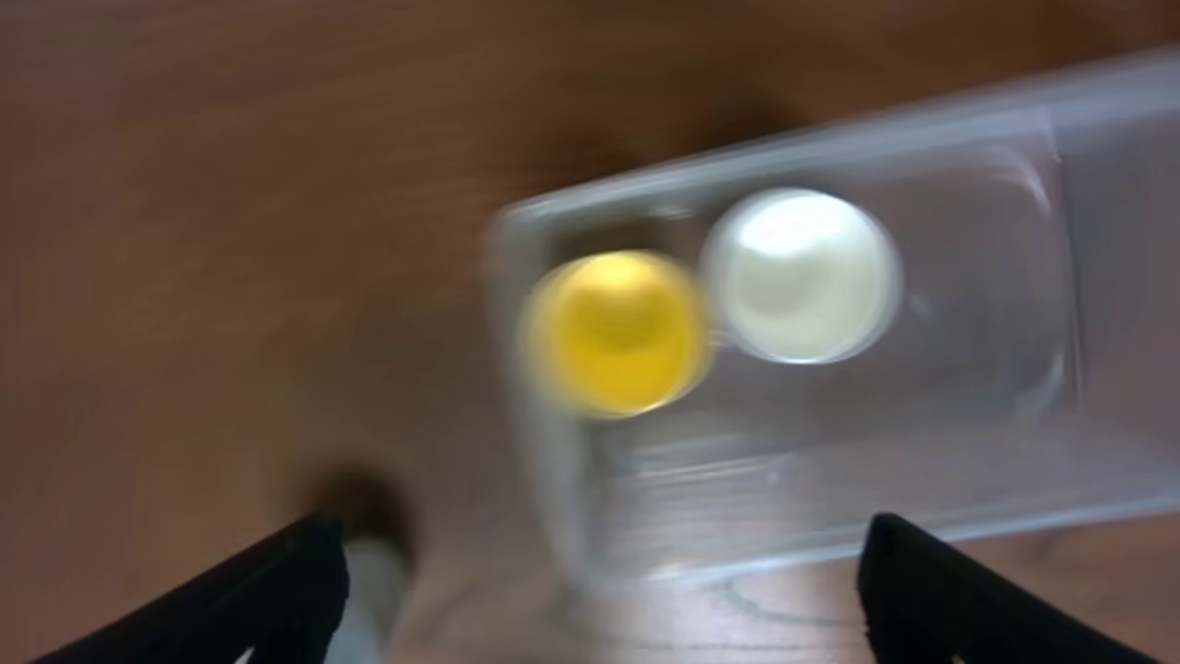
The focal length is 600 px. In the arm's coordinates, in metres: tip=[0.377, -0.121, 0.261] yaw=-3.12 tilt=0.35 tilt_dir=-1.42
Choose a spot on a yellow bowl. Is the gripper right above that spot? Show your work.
Yellow bowl: pixel (616, 334)
Going straight down, the gripper lands at: (610, 362)
Error right in the image ≈ 0.002 m
Error up in the image ≈ 0.013 m
Image right, in the arm's axes = (cos(yaw), sin(yaw)) = (cos(-3.12), sin(-3.12)) = (-1.000, -0.022)
Image up, in the arm's axes = (-sin(yaw), cos(yaw)) = (0.022, -1.000)
Move = error right × image right + error up × image up = 0.002 × (-1.000, -0.022) + 0.013 × (0.022, -1.000) = (-0.002, -0.013) m
Goal = tip + move = (0.377, -0.121) + (-0.002, -0.013) = (0.375, -0.134) m
Distance to move = √((-0.002)² + (-0.013)²) = 0.013 m
Lined up (within 0.02 m)? 0.013 < 0.02, so yes
